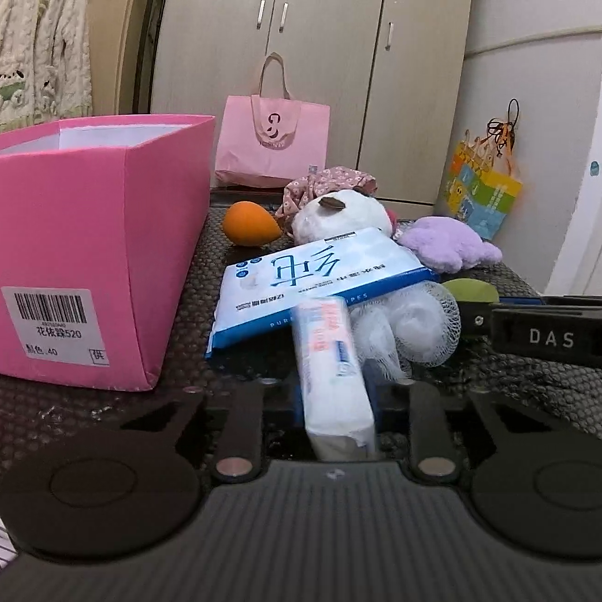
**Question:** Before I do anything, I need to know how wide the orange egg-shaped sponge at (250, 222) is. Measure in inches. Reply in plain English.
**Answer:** The orange egg-shaped sponge at (250, 222) is roughly 1.7 inches across.

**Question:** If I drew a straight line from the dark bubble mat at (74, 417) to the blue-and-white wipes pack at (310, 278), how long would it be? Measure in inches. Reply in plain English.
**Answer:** The distance of the dark bubble mat at (74, 417) from the blue-and-white wipes pack at (310, 278) is about 5.6 inches.

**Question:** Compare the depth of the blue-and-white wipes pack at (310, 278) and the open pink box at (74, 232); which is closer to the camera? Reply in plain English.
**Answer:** Out of the blue-and-white wipes pack at (310, 278) and the open pink box at (74, 232), closest to the camera is the open pink box.

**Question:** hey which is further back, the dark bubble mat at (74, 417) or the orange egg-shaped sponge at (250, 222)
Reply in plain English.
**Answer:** As for the dark bubble mat at (74, 417) and the orange egg-shaped sponge at (250, 222), the farther away is the orange egg-shaped sponge.

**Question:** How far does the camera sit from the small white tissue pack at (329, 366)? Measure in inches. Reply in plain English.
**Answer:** The z-distance from the camera to the small white tissue pack at (329, 366) is 4.7 inches.

